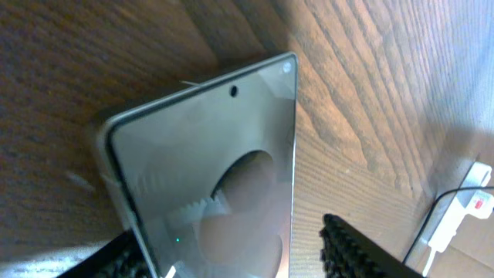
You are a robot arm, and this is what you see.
The end effector points straight at the phone after shifting 1.6 centimeters left and 3.7 centimeters up.
Relative to the camera, the phone sits at a depth of 7.6 centimeters.
